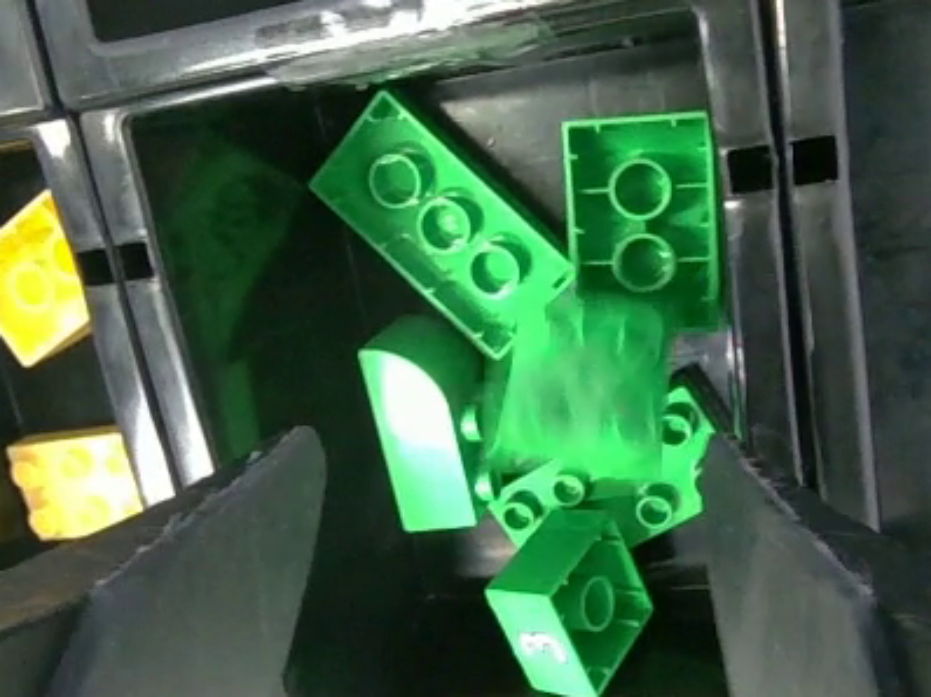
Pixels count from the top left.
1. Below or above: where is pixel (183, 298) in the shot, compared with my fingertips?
Above.
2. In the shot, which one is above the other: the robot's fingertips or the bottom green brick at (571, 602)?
The robot's fingertips.
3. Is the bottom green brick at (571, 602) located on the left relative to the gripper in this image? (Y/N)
N.
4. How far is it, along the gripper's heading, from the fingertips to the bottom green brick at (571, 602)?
About 10 millimeters.
